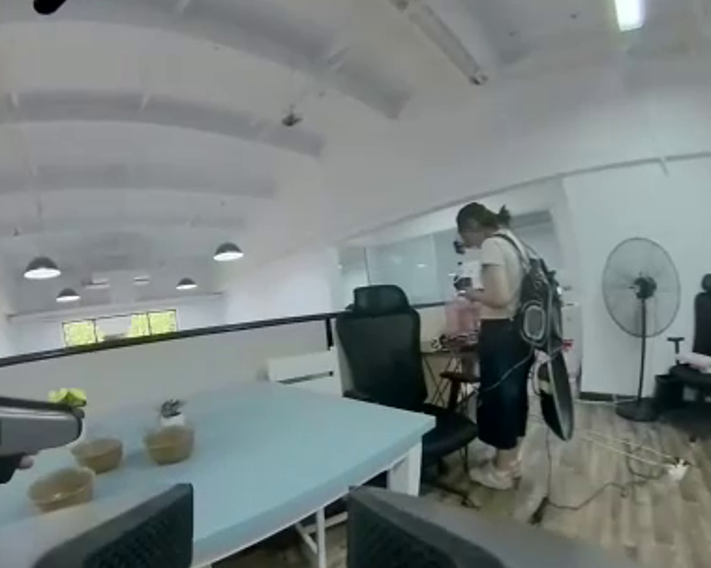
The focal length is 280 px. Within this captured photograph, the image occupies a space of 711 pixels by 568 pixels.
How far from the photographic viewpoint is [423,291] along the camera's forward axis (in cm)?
515.3

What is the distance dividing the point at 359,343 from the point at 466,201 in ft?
8.638

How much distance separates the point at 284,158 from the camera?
182.37 inches

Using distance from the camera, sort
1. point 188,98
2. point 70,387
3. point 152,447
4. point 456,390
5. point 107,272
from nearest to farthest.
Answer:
point 152,447 < point 70,387 < point 456,390 < point 188,98 < point 107,272

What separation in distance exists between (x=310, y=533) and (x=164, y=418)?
0.963 m

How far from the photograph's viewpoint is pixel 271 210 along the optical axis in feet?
18.611

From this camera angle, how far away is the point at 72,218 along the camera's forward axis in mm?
3278

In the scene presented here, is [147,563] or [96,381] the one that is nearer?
[147,563]

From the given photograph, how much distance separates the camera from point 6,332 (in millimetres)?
2693

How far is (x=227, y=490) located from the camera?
1.096 ft

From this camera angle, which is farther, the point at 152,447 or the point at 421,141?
the point at 421,141

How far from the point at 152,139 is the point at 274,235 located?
2908 mm

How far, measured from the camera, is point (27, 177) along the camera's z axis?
2232 mm

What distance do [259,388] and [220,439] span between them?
18.86 inches

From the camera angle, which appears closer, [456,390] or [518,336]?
[518,336]

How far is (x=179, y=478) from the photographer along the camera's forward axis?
344mm

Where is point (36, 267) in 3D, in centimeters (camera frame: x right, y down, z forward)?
(-418.7, -53.8, 234.0)

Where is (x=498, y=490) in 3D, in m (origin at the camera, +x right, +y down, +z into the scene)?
(0.887, 1.079, 1.339)

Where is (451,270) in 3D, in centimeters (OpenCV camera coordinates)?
(156.0, -23.8, 483.5)

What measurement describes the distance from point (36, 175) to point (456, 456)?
226.13 inches

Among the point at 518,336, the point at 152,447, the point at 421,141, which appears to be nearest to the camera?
the point at 152,447

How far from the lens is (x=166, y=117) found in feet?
9.390

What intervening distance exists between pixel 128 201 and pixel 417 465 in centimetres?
532.1
